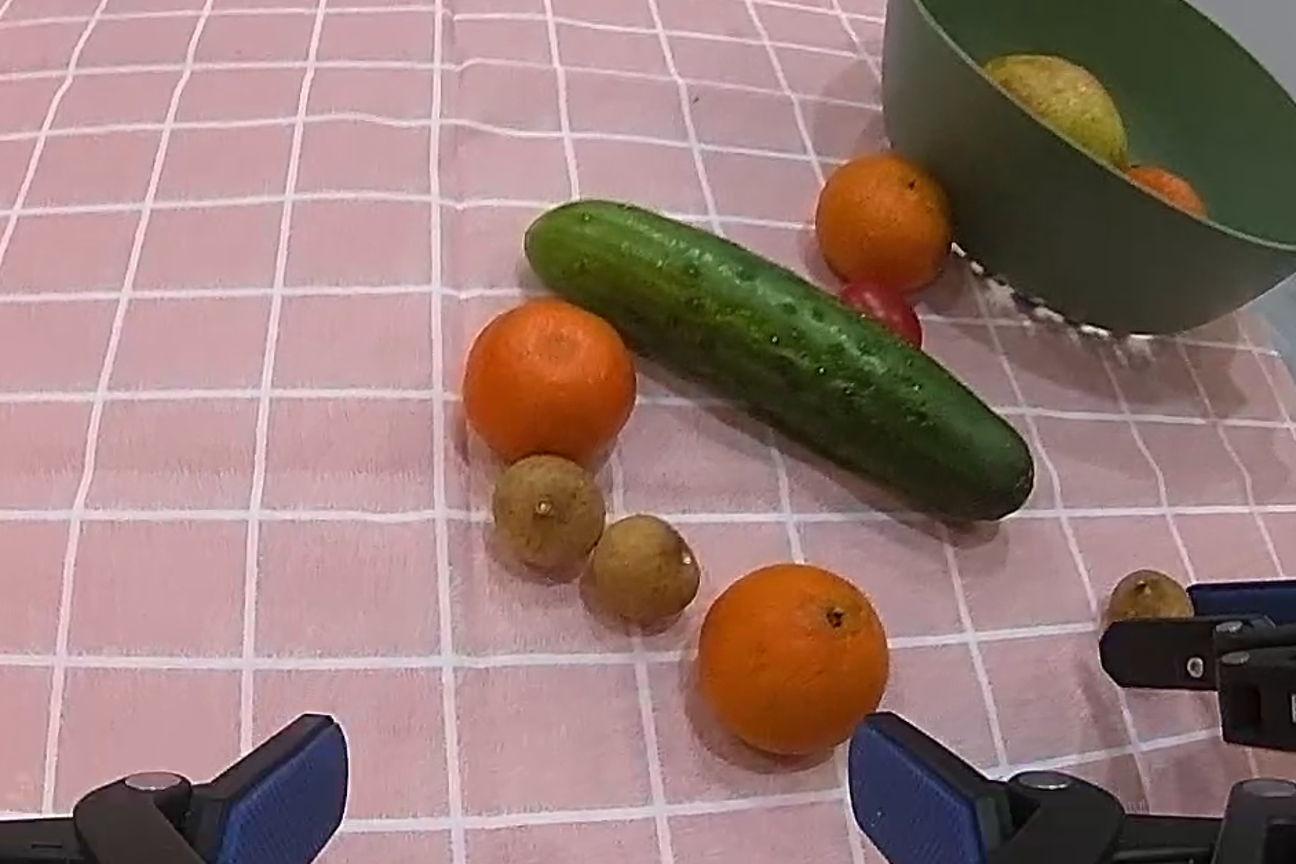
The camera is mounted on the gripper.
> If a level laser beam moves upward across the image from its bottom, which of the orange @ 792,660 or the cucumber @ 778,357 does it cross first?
The orange.
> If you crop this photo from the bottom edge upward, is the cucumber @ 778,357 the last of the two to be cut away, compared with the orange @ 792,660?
Yes.
